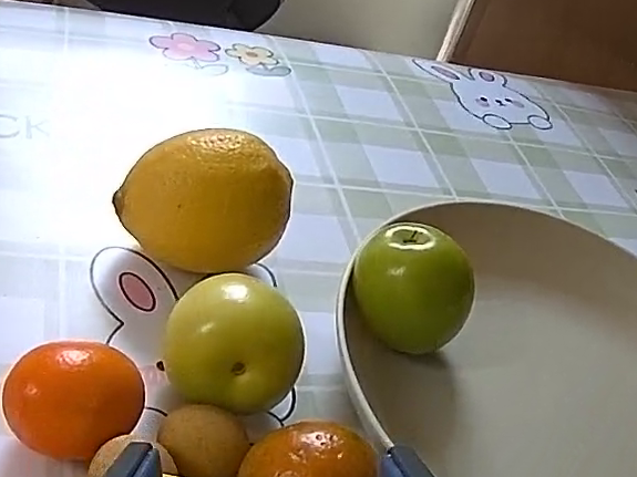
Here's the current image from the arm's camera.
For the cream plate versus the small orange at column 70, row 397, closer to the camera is the small orange.
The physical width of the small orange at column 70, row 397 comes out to 4.2 cm.
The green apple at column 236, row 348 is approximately 4.4 cm in width.
